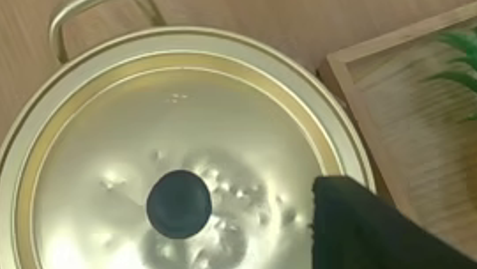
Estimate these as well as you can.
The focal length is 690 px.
Before I do anything, I need to know how wide the black knob at x=181, y=202 is. Measure in m. 0.03 m
The black knob at x=181, y=202 is how far from the camera? Measure in m. 0.28 m
